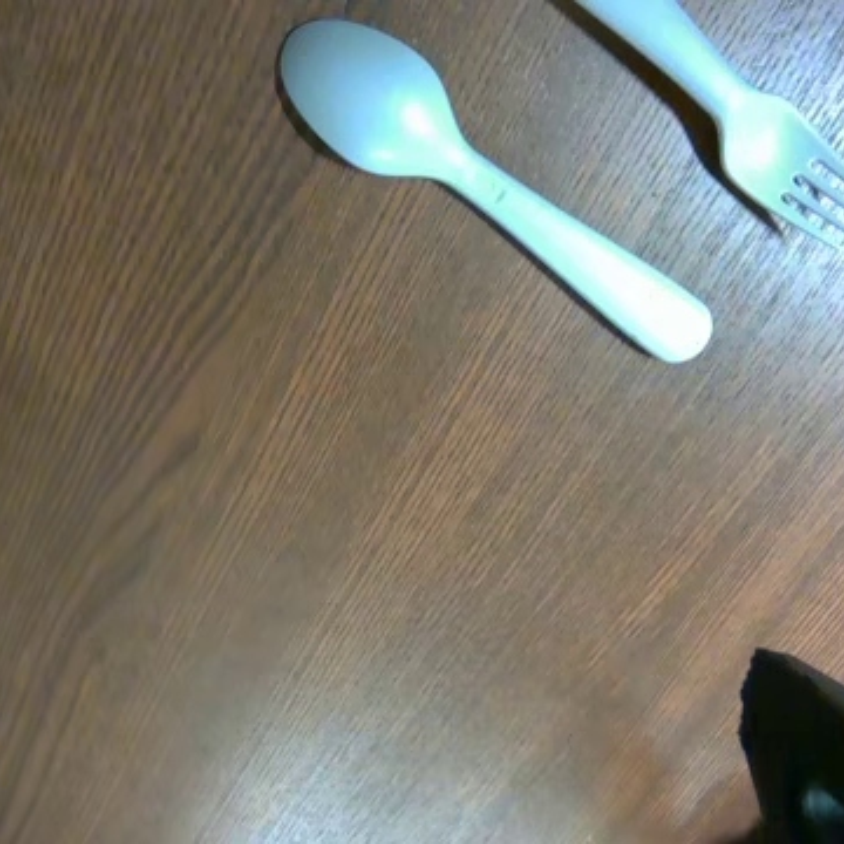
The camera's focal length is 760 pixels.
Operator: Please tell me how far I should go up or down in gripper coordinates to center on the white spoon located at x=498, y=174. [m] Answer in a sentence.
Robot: The gripper's vertical error to the white spoon located at x=498, y=174, expressed in its own frame, is 0.044 m up.
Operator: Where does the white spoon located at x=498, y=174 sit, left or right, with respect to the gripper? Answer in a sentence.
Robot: The white spoon located at x=498, y=174 is positioned to the gripper's right.
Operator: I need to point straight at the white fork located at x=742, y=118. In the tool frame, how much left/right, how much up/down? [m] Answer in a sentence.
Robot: Aligning the claw with the white fork located at x=742, y=118 in the tool frame takes 0.115 m right and 0.060 m up.
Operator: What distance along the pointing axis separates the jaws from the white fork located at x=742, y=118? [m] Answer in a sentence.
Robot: The gripper's remaining advance to be level with the white fork located at x=742, y=118 is 0.163 m.
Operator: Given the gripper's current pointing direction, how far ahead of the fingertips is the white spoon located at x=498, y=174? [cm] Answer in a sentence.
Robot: Along the gripper's pointing direction, the white spoon located at x=498, y=174 lies ahead of the fingertips by 16.2 cm.
